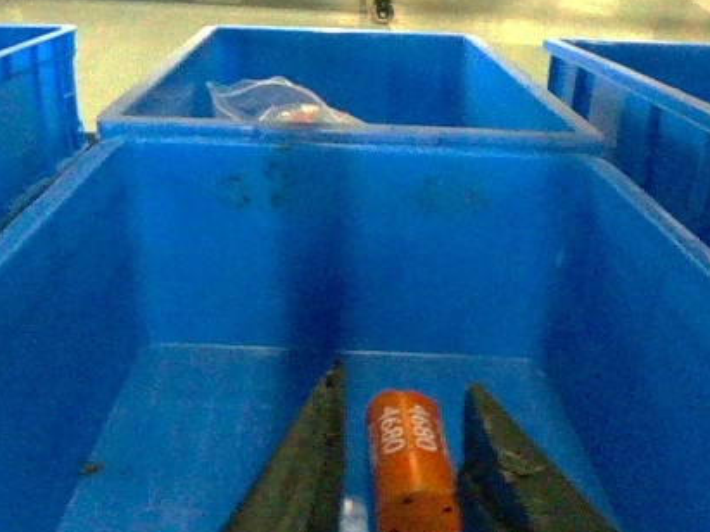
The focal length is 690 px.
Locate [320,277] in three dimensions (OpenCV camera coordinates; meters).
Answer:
(-0.025, 0.008, 0.483)

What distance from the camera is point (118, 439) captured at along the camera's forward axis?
0.415 metres

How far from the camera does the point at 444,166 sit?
1.483ft

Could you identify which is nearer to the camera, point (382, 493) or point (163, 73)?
point (382, 493)

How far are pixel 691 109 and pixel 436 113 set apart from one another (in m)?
0.411

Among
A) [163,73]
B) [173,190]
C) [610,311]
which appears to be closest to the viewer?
[610,311]

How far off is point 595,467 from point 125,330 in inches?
11.94

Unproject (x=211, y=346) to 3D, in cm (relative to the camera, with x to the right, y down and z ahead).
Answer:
(-10.4, 5.8, 50.0)

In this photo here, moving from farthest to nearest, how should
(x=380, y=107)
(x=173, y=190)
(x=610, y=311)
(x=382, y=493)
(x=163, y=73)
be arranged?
(x=380, y=107)
(x=163, y=73)
(x=173, y=190)
(x=610, y=311)
(x=382, y=493)

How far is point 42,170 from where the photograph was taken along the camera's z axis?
78.3cm

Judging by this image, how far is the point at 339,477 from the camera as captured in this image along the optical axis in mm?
85

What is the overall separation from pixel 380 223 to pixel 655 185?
0.985ft

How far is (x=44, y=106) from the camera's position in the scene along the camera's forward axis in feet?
2.554

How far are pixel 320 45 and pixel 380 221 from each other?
479 mm

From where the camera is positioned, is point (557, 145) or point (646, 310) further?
point (557, 145)

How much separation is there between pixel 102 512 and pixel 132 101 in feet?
0.939

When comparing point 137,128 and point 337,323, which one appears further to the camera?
point 337,323

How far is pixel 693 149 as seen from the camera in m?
0.558

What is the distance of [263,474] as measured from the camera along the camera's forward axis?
7.8cm

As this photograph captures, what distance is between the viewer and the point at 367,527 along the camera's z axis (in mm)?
375

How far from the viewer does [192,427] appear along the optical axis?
16.96 inches

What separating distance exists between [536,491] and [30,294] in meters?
0.281

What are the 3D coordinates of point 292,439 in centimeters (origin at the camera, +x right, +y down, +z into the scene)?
(-0.7, 2.1, 8.3)
